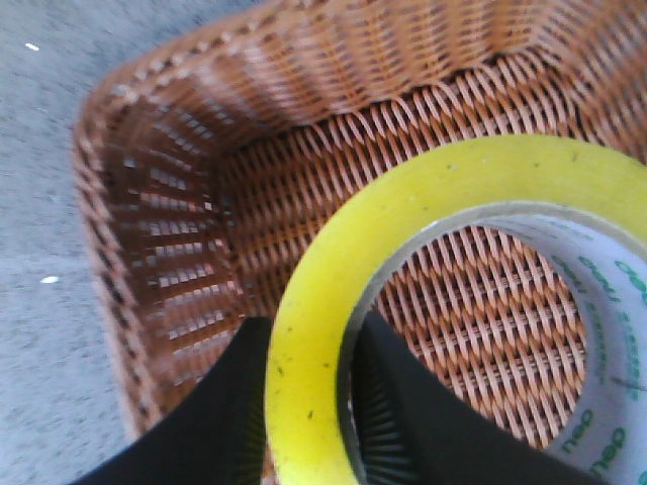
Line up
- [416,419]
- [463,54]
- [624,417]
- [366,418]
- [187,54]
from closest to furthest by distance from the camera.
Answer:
[416,419], [366,418], [624,417], [187,54], [463,54]

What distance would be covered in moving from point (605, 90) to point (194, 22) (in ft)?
0.687

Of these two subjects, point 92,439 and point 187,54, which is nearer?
point 187,54

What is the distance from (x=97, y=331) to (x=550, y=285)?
0.236m

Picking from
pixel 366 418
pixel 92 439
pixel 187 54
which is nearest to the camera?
pixel 366 418

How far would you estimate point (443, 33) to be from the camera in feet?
0.721

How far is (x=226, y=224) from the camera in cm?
25.7

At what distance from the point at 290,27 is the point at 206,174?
0.301 ft

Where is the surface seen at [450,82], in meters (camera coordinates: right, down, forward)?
(0.062, -0.068, 0.245)

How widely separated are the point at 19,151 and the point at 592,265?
302 millimetres

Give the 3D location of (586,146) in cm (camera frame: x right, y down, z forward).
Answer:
(5.3, -1.5, 10.1)

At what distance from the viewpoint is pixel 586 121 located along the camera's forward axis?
215 mm

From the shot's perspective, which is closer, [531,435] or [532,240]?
[532,240]

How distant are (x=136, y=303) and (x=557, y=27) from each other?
0.212 m

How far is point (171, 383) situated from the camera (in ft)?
0.691

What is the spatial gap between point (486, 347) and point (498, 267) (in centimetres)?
3.8

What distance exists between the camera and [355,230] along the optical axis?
0.322ft

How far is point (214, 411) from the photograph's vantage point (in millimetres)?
73

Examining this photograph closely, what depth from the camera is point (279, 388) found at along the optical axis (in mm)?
95

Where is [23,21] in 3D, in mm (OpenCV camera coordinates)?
(-181, -119, 300)

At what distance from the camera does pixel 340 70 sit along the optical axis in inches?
8.79

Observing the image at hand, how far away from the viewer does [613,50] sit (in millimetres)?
192

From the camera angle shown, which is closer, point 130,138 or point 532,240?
point 532,240
